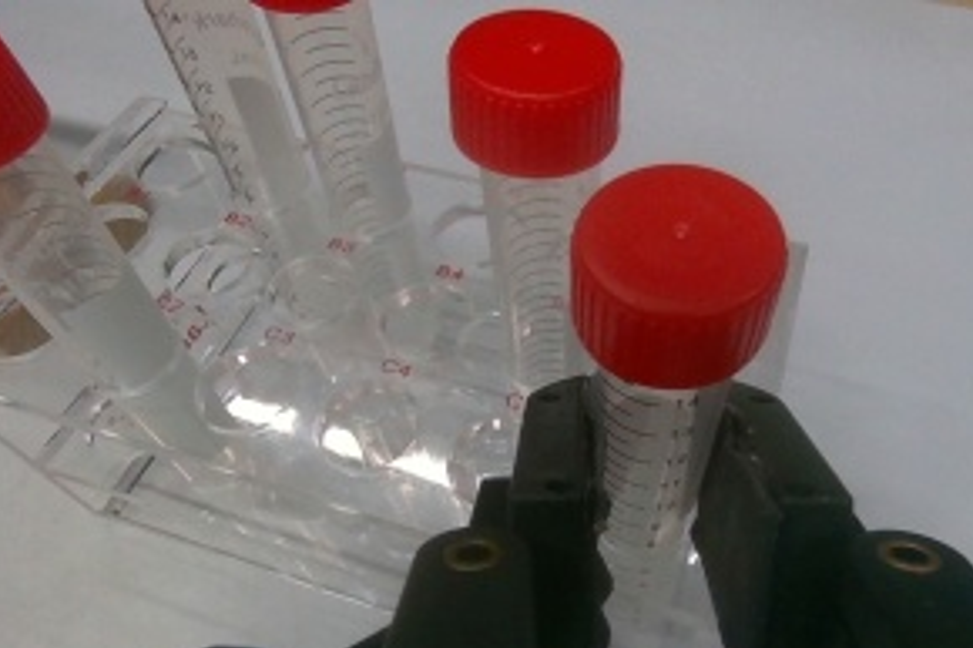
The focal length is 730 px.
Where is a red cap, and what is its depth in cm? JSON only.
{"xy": [535, 58], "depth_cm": 8.4}
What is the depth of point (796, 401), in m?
0.210
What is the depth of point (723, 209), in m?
0.062
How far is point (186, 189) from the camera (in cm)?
15.8
